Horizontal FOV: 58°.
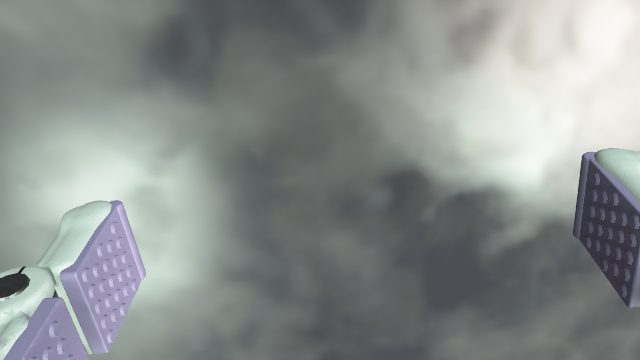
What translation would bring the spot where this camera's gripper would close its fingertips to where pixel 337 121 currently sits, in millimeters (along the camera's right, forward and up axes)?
(-1, 63, 29)

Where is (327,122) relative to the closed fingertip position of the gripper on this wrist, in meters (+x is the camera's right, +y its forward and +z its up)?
(-0.005, 0.062, 0.028)

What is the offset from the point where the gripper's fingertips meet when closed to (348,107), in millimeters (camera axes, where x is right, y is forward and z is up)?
(2, 61, 33)

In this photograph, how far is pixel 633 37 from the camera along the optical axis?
0.663 feet

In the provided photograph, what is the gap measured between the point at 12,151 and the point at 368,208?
125 mm

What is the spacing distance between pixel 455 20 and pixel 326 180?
0.233ft

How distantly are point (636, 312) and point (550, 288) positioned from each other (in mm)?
50

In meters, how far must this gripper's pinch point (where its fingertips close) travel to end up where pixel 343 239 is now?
0.089

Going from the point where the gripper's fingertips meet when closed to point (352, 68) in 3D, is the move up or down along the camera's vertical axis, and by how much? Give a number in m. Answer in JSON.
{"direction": "up", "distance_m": 0.046}

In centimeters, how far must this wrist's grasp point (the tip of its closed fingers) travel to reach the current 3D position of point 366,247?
9.3

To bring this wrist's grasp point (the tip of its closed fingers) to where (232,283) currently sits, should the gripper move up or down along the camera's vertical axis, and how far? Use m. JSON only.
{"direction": "down", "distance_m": 0.033}

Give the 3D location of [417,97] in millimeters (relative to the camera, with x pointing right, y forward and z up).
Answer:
(34, 202, 29)

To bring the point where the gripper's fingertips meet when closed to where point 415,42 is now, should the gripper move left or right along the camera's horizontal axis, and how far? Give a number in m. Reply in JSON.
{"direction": "right", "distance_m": 0.024}

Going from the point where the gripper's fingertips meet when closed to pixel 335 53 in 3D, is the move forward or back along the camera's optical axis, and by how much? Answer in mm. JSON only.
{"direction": "forward", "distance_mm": 51}

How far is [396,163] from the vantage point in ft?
0.701

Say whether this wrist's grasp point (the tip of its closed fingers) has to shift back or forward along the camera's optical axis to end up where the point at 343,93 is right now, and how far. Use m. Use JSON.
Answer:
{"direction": "forward", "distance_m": 0.058}

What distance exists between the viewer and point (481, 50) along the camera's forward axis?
0.197m

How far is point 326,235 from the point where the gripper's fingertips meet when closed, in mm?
87

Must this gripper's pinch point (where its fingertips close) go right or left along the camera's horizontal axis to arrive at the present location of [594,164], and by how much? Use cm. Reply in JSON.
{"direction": "right", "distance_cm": 5.2}

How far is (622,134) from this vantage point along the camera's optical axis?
8.70 inches
